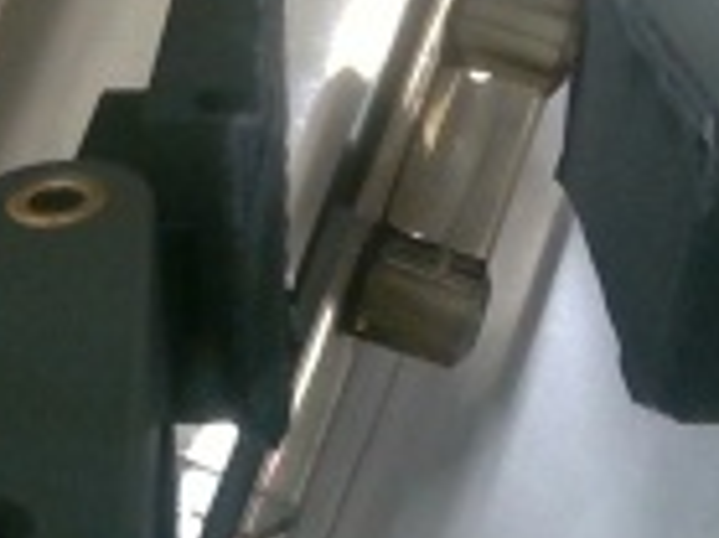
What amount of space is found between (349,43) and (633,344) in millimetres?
42

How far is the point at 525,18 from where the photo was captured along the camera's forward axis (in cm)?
9.3

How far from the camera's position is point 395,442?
0.113 meters

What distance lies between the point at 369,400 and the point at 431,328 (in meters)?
0.022

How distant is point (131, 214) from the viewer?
0.230ft

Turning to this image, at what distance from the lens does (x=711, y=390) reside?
8.2 centimetres

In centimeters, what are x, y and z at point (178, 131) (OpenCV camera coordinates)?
(-1.2, -0.9, 7.4)

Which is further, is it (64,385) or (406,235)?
(406,235)

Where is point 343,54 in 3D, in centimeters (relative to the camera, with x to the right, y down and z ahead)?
(-0.2, -2.1, 10.9)

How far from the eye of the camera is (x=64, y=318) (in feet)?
0.205

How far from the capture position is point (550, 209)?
0.108m

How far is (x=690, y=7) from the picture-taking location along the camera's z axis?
84mm

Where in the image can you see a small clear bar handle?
[457,162]

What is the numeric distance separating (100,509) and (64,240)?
2.1cm

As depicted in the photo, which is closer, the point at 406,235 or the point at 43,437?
the point at 43,437

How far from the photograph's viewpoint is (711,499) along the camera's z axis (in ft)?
0.354

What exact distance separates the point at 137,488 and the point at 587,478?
65 mm
